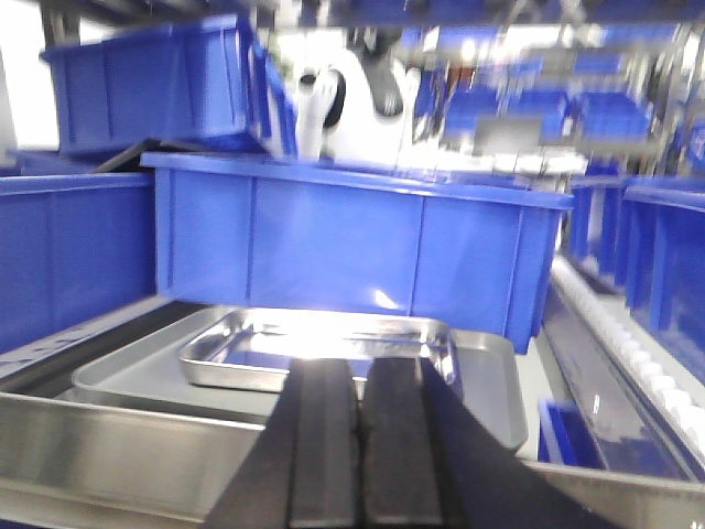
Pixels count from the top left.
Operator: Give your best guess for how wide the large blue bin @ column 256, row 234 is.
(a) 29.7cm (b) 15.3cm
Robot: b
Operator: I'd like the real length of the large blue bin @ column 256, row 234, please.
(a) 43.6cm (b) 95.3cm (c) 9.2cm (d) 20.0cm
Robot: a
Operator: Depth to the large blue bin @ column 256, row 234, please.
(a) 41.2cm (b) 60.7cm
Robot: b
